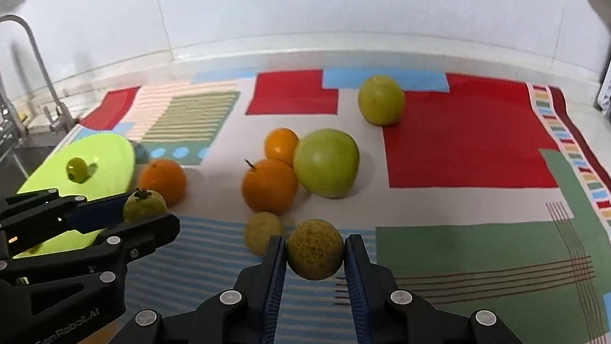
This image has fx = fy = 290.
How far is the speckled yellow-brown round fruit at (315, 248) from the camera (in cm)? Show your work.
Real size ≈ 2.5 cm
Edges: (315, 219), (315, 280)
Size in pixels = 280 - 219 = 61 px
Distance from the camera = focal length * real size / size in pixels = 290 * 2.5 / 61 = 11.9 cm
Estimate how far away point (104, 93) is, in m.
0.412
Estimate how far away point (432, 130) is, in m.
0.269
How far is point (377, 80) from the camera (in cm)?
26.5
